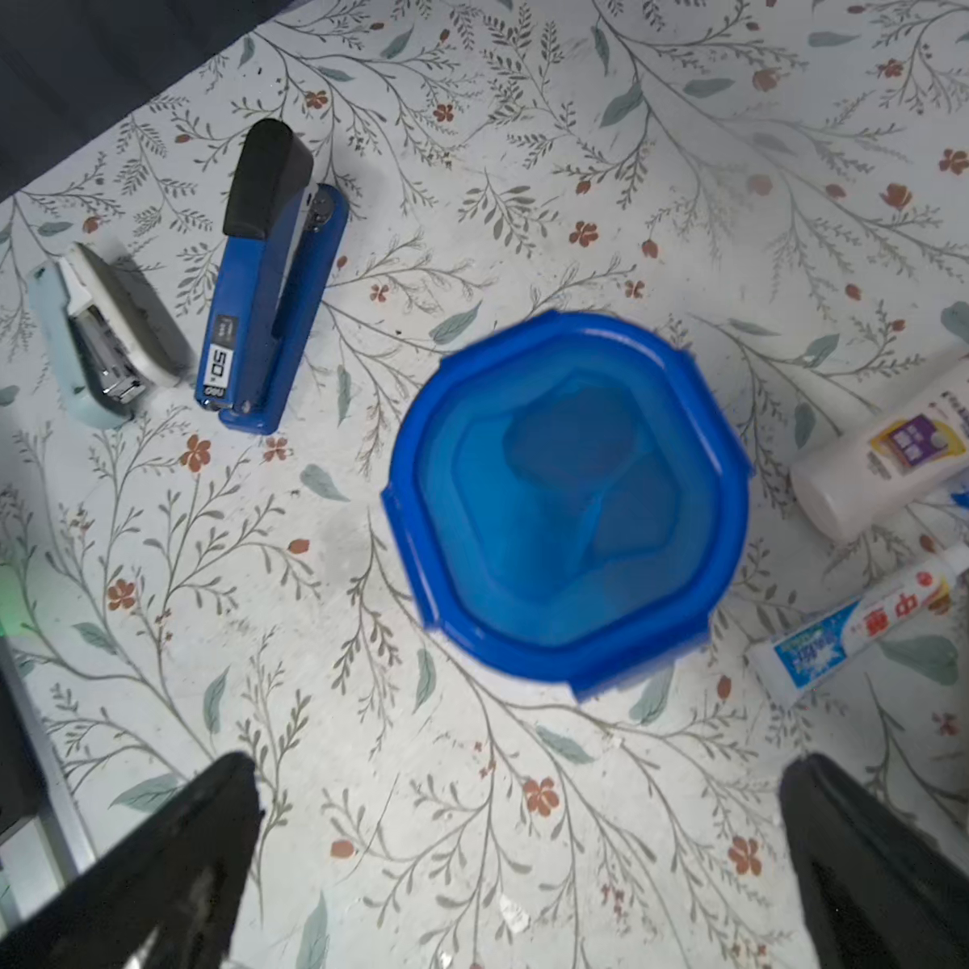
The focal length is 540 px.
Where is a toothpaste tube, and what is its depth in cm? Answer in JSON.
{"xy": [791, 664], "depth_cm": 24.0}
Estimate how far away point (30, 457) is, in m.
0.310
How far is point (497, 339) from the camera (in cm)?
13.9
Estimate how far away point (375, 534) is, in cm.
28.1
